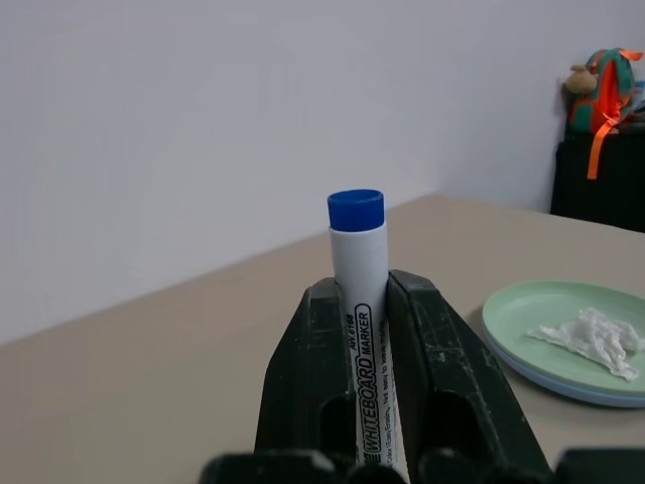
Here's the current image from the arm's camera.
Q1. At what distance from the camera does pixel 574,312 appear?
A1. About 43.5 centimeters.

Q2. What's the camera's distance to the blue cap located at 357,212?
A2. 8.8 centimeters, roughly.

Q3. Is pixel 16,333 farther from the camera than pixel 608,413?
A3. Yep

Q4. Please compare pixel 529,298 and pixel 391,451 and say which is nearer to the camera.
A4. Going with pixel 391,451.

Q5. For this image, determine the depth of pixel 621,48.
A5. It's 106.8 centimeters away.

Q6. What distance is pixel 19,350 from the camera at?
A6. 50.1 centimeters.

